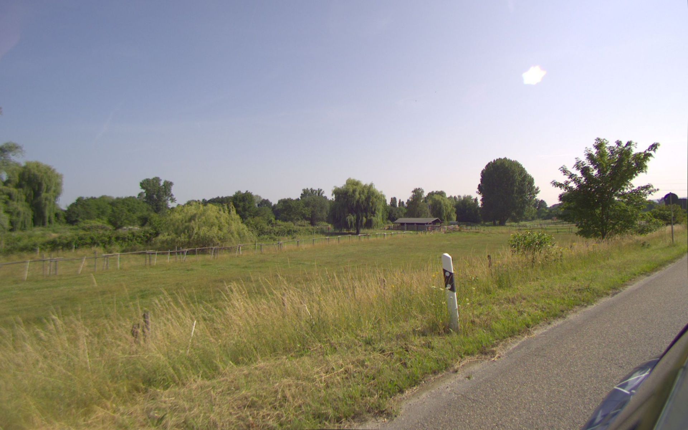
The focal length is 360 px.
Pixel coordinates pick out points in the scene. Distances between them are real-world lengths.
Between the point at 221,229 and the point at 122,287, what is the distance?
24554 millimetres

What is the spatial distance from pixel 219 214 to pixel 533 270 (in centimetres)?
4180

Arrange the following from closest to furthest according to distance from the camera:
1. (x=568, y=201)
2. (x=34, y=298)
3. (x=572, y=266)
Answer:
(x=572, y=266), (x=34, y=298), (x=568, y=201)

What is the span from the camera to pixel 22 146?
47028 mm

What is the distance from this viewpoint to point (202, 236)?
138 feet

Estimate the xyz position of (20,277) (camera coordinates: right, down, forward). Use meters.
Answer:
(-21.73, 4.35, 24.27)

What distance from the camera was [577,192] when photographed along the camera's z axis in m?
21.1

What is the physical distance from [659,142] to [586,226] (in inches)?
225

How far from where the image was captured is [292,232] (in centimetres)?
7323

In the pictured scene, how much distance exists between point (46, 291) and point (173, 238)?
89.7 feet

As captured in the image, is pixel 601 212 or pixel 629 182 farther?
pixel 601 212

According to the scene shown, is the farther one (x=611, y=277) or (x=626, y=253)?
(x=626, y=253)

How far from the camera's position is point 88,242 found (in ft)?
140

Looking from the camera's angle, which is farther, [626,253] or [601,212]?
[601,212]

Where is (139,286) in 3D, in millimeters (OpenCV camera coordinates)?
(-11016, 4027, 19583)

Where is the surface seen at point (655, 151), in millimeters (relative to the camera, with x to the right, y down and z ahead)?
(17712, -3193, 19920)

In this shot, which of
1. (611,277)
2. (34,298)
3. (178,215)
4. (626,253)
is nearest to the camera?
(611,277)

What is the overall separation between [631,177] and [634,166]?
161cm

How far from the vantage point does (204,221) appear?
46197 mm

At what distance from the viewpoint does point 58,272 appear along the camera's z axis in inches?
984

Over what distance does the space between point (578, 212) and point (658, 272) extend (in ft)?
41.9

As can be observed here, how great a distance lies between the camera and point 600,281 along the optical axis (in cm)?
769

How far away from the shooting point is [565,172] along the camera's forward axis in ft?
76.3
